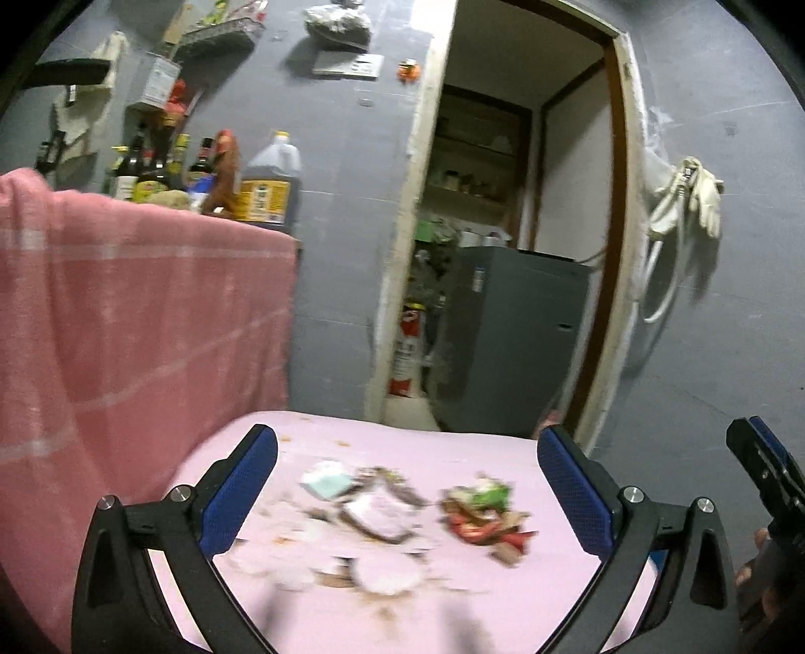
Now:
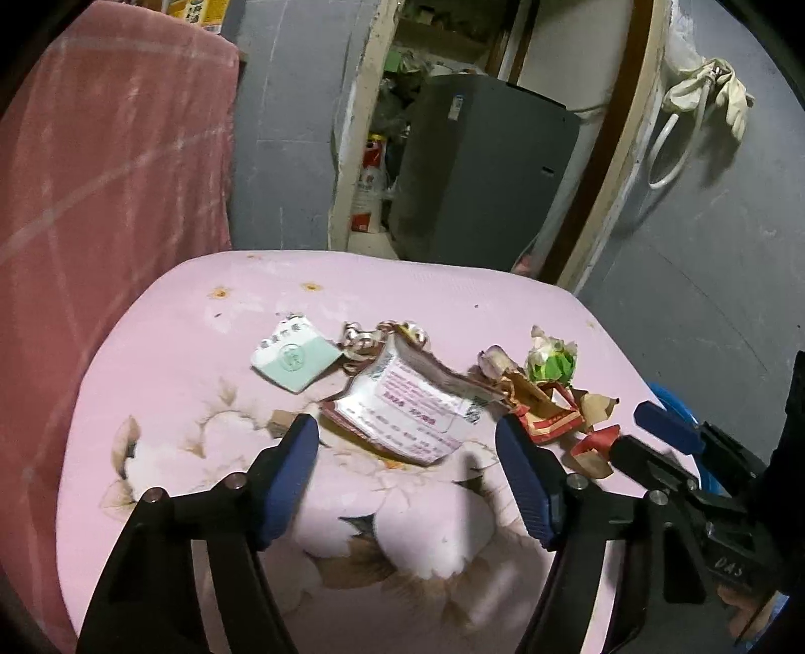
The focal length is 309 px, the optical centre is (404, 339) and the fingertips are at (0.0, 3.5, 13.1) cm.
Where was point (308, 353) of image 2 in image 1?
[335, 481]
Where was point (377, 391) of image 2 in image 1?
[366, 501]
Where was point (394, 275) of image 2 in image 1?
[400, 439]
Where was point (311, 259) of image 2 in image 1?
[343, 425]
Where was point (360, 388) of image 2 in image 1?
[358, 499]
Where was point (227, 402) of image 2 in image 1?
[286, 497]
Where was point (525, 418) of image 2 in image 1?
[460, 526]
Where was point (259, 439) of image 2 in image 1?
[303, 517]
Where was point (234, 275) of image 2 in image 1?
[293, 430]
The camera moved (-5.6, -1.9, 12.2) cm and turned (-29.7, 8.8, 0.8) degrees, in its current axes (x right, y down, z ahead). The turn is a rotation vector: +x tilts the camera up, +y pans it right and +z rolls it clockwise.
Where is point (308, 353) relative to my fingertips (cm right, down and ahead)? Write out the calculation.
In image 1: (335, 481)
Lens distortion: too large to triangulate
Depth by eye ≈ 16.1 cm
Right of the camera ≈ -5.2 cm
Down from the camera ≈ 0.8 cm
Offset = (right, down, depth) - fingertips = (-5.2, 0.8, 16.1) - (0.0, 3.5, 13.1) = (-5.2, -2.7, 3.0) cm
Between the fingers? no
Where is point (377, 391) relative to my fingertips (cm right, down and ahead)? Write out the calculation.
In image 1: (366, 501)
Lens distortion: too large to triangulate
Depth by eye ≈ 13.6 cm
Right of the camera = (x - centre x) × depth / focal length = (377 - 404) × 13.6 / 309 = -1.2 cm
Down from the camera = (y - centre y) × depth / focal length = (391 - 339) × 13.6 / 309 = 2.3 cm
Offset = (right, down, depth) - fingertips = (-1.2, 2.3, 13.6) - (0.0, 3.5, 13.1) = (-1.2, -1.2, 0.5) cm
Between the fingers? maybe
